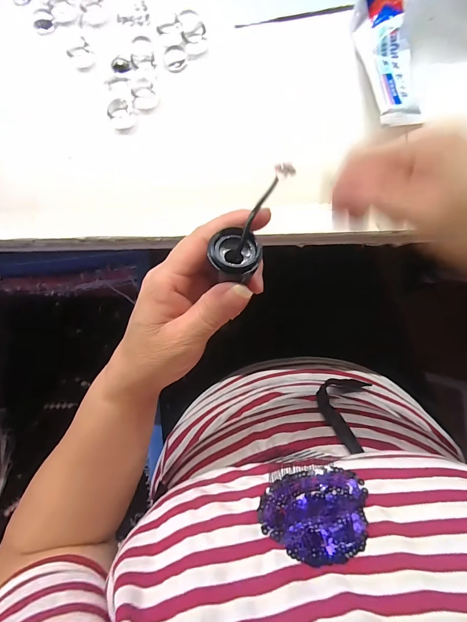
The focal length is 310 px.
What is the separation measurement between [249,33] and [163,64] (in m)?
0.08

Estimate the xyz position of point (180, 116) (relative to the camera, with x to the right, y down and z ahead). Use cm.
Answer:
(-4.7, -17.3, 27.4)

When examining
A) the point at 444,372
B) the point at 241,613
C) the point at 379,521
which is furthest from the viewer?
the point at 444,372

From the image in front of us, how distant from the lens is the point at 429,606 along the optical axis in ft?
0.51

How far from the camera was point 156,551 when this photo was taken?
19.2 centimetres

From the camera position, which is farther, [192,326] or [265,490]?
[265,490]

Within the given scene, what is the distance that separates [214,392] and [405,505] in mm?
237

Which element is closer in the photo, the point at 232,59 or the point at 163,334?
the point at 163,334

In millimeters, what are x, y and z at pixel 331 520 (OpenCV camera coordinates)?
(63, 135, 199)

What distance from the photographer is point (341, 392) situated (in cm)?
33.6

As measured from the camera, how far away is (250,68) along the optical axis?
10.62 inches

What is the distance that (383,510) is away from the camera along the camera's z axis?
0.20 m

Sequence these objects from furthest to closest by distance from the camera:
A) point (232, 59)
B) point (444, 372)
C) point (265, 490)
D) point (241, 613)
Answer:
point (444, 372) → point (232, 59) → point (265, 490) → point (241, 613)

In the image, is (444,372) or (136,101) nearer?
(136,101)

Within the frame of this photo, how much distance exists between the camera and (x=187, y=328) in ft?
0.57

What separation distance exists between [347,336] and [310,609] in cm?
46.2

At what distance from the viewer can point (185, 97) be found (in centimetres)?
26.9

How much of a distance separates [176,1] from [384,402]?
43.2 centimetres

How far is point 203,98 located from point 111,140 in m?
0.09

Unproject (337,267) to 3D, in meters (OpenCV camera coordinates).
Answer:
(0.191, -0.080, 0.564)

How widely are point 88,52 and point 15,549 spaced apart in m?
0.41

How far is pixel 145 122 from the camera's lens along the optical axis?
26.8 cm

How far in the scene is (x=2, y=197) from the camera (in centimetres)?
27.0
